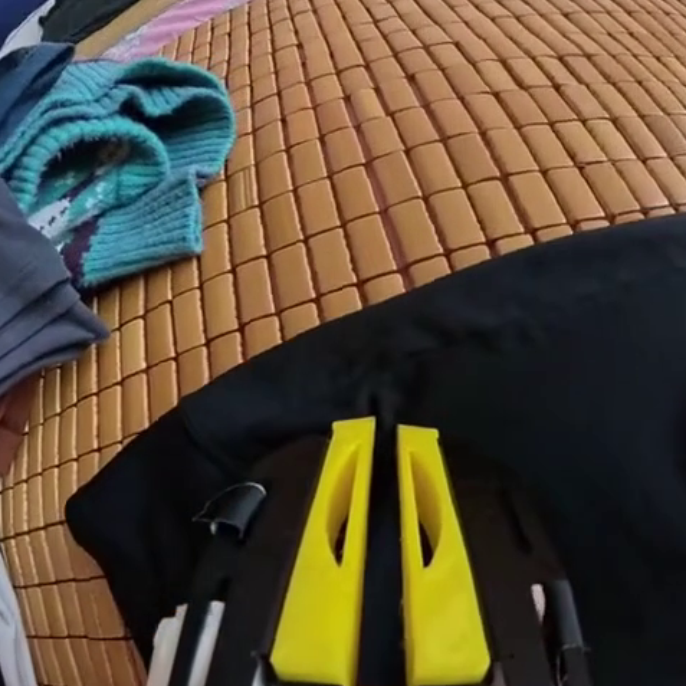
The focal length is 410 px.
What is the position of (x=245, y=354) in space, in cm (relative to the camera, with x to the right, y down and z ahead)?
(-5.5, 0.6, 22.7)

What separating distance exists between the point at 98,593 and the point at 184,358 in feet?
0.533

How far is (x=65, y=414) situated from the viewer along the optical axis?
0.853 feet

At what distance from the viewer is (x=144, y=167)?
0.262 meters

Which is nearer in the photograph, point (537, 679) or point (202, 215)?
point (537, 679)

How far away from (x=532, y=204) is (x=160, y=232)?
0.227m

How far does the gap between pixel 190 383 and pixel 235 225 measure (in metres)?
0.105

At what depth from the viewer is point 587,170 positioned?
0.207m

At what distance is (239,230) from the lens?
0.258m

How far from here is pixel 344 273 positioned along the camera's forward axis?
224mm

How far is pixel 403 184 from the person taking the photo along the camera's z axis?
233 mm

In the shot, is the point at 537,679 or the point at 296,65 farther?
the point at 296,65

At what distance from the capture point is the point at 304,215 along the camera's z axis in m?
0.246

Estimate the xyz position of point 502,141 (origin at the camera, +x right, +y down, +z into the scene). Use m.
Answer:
(0.094, -0.129, 0.227)

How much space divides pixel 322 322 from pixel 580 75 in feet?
0.873

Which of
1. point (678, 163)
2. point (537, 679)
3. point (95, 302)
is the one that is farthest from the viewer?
point (95, 302)

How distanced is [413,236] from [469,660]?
0.665ft

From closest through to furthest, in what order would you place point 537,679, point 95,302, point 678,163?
point 537,679 → point 678,163 → point 95,302

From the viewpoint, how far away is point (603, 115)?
0.719 ft

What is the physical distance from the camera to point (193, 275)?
0.845ft

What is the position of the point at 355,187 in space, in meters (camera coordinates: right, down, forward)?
(0.006, -0.095, 0.242)

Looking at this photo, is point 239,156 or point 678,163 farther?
point 239,156

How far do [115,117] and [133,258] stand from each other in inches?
3.86
